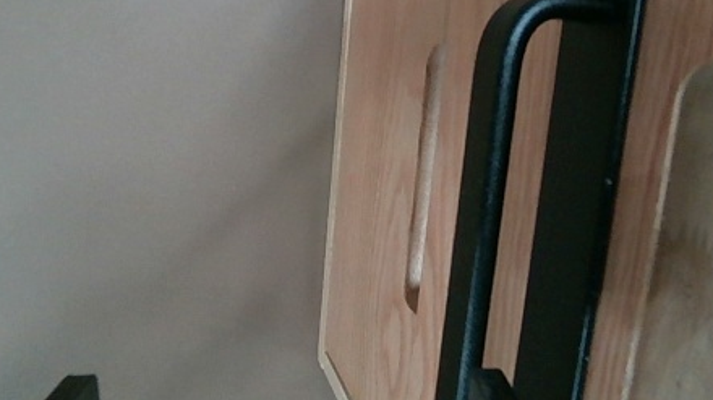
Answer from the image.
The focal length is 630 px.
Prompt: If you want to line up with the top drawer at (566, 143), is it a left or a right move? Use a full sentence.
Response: The top drawer at (566, 143) is positioned to the gripper's right.

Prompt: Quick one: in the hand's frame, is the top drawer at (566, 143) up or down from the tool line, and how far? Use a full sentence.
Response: In gripper coordinates, the vertical correction needed to align with the top drawer at (566, 143) is 53mm up.

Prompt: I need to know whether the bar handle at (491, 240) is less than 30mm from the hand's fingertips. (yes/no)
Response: No.

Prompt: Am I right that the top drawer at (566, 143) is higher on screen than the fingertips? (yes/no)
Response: Yes.

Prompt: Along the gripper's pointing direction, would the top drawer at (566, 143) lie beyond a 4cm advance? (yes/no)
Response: No.

